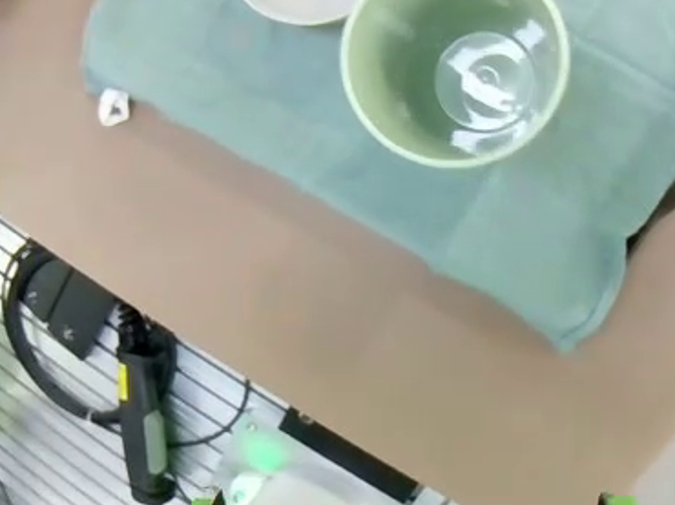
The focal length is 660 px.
1. Which is at a greater distance from the camera, the slatted panel near <68, 431> or the surface at <382, 270>?
the slatted panel near <68, 431>
2. which is deeper the surface at <157, 219> or the surface at <469, 15>
the surface at <157, 219>
3. Depth estimate for the surface at <579, 75>, please. I need it in centimeters.
around 37.4 cm
4. Give me the range from the camera to the surface at <123, 292>. I need it in centimeters.
around 50.8 cm
5. Guess how far the surface at <252, 278> is from the lens. I need it in centimeters.
around 47.2 cm
6. If you measured straight from the surface at <579, 75> to the slatted panel near <68, 431> with a ruler, what would you get? I need it in centimeters.
around 68.7 cm
7. How far is the surface at <469, 15> to the surface at <123, 292>? I need it in centimeters.
around 33.4 cm
